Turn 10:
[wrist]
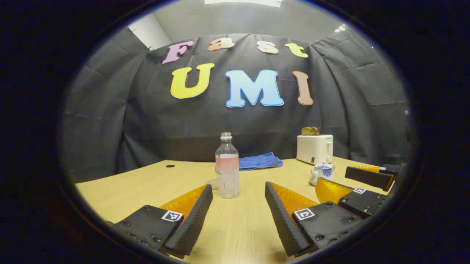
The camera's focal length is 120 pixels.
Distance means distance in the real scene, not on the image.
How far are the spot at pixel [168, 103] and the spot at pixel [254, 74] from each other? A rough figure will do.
around 674 mm
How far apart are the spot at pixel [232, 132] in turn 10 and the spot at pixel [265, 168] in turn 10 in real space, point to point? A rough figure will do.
around 323 mm
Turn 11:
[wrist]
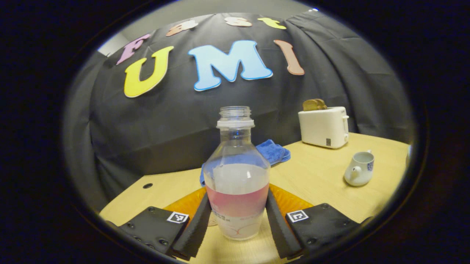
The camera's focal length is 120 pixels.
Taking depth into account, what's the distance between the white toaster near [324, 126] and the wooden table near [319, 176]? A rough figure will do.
around 233 mm
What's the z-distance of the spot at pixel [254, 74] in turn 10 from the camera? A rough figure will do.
around 735 mm
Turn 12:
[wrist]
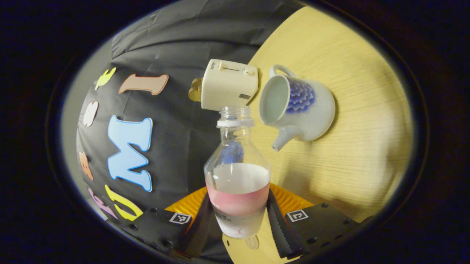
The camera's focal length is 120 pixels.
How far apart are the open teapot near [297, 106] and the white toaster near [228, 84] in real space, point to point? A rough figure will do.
around 249 mm
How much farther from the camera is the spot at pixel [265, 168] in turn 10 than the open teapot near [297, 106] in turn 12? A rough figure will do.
479 mm
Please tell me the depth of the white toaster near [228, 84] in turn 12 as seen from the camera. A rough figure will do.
around 296 mm
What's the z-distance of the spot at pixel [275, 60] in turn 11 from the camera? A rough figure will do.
around 506 mm
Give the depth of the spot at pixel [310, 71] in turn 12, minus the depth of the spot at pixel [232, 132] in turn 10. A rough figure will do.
-600 mm
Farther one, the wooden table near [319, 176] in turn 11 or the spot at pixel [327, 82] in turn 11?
the spot at pixel [327, 82] in turn 11
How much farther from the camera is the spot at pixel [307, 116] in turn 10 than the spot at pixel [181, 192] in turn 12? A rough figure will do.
289 mm
